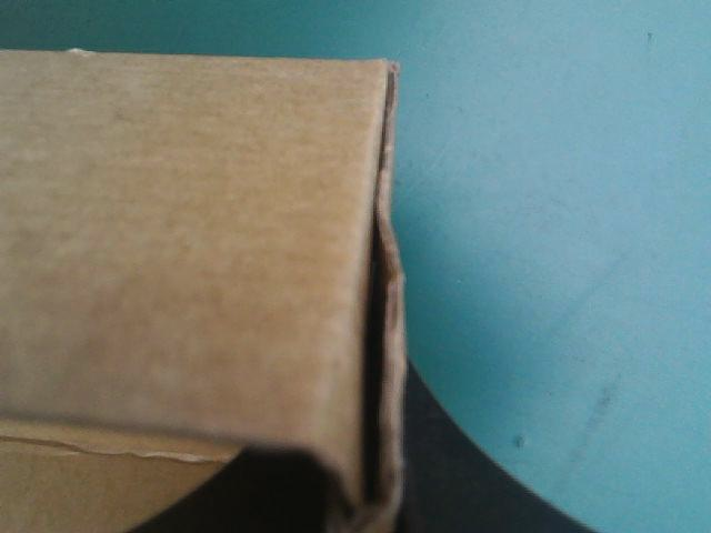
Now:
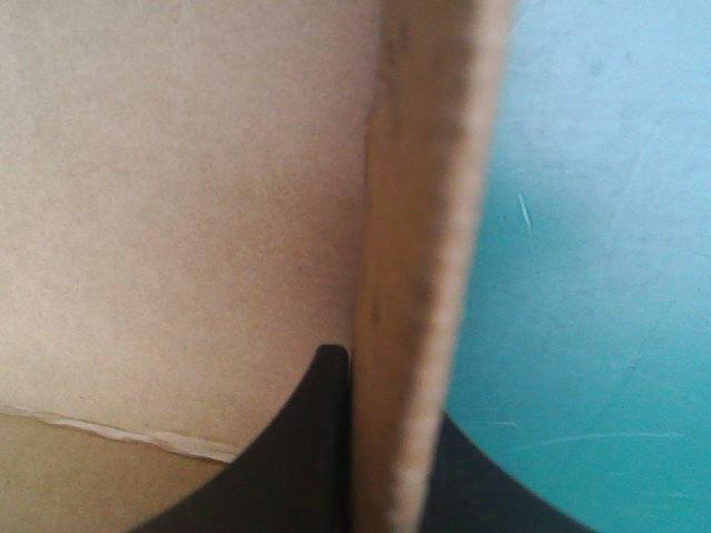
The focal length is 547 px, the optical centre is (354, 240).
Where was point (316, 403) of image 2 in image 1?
on the gripper
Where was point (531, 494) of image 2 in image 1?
on the gripper
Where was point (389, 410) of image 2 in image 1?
on the gripper
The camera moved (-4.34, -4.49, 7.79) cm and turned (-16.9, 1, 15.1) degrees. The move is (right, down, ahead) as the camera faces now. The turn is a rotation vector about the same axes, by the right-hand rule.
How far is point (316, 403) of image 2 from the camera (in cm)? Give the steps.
Match in image 1: it moves with the camera, so can't triangulate
Depth by eye ≈ 9.1 cm
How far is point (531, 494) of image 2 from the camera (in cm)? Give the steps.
Match in image 1: it moves with the camera, so can't triangulate
Depth by eye ≈ 6.8 cm
